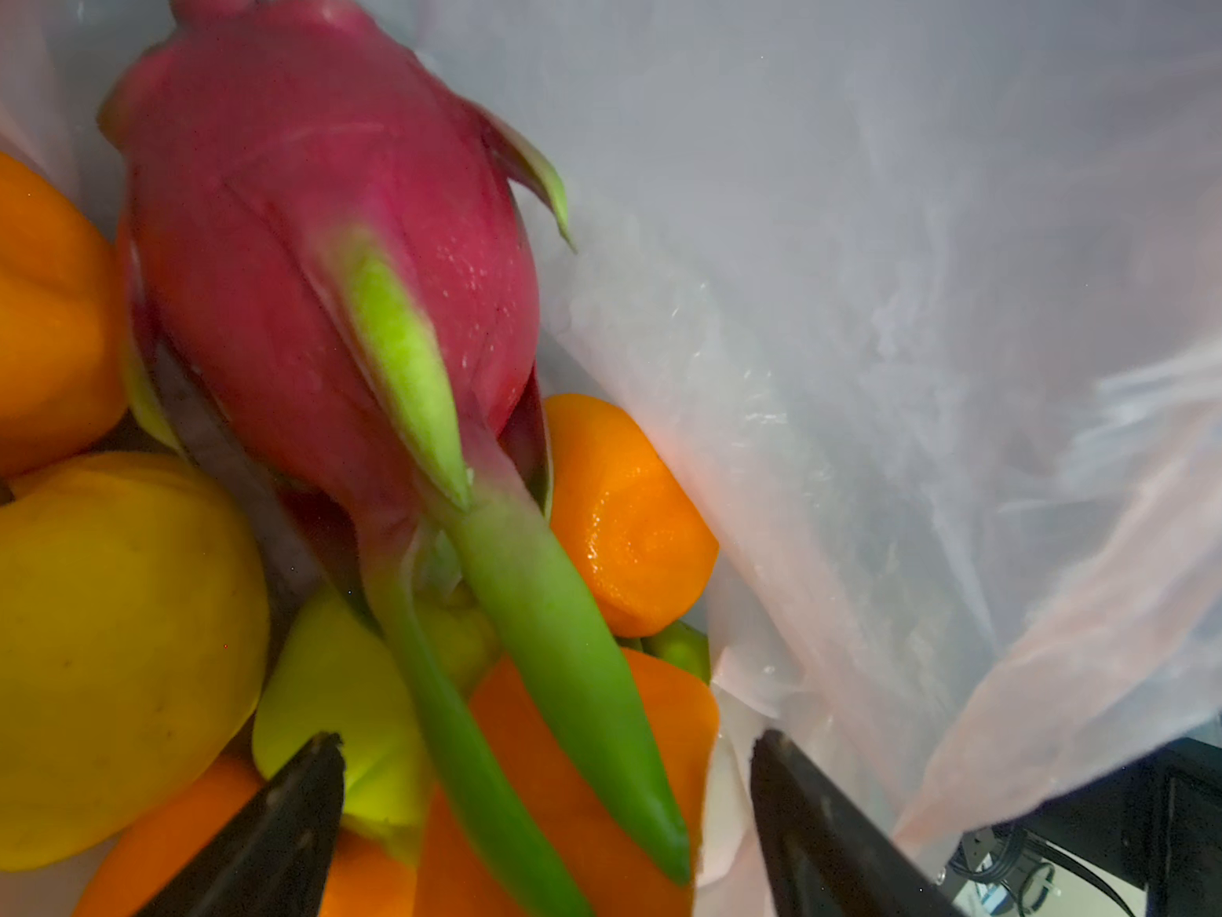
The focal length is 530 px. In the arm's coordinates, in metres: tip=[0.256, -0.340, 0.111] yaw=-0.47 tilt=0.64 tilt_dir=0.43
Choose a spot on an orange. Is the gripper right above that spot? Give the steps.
Orange: pixel (639, 541)
Spot straight below the gripper: (545, 766)
Gap right in the image ~ 0.042 m
Gap up in the image ~ 0.032 m
Image right, in the arm's axes = (cos(yaw), sin(yaw)) = (cos(-0.47), sin(-0.47)) = (0.892, -0.453)
Image up, in the arm's axes = (-sin(yaw), cos(yaw)) = (0.453, 0.892)
Move = gap right * image right + gap up * image up = 0.042 * (0.892, -0.453) + 0.032 * (0.453, 0.892) = (0.052, 0.010) m
New position = tip + move = (0.256, -0.340) + (0.052, 0.010) = (0.308, -0.330) m
Distance to move = sqrt(0.052**2 + 0.010**2) = 0.053 m
Lined up (within 0.02 m)? 0.053 >= 0.02, so no
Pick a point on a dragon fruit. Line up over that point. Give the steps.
Dragon fruit: pixel (325, 240)
Spot straight below the gripper: (545, 766)
Gap right in the image ~ -0.037 m
Gap up in the image ~ 0.083 m
Image right, in the arm's axes = (cos(yaw), sin(yaw)) = (cos(-0.47), sin(-0.47)) = (0.892, -0.453)
Image up, in the arm's axes = (-sin(yaw), cos(yaw)) = (0.453, 0.892)
Move = gap right * image right + gap up * image up = -0.037 * (0.892, -0.453) + 0.083 * (0.453, 0.892) = (0.005, 0.091) m
New position = tip + move = (0.256, -0.340) + (0.005, 0.091) = (0.261, -0.249) m
Distance to move = sqrt(0.005**2 + 0.091**2) = 0.091 m
Already lined up (within 0.02 m)? 0.091 >= 0.02, so no
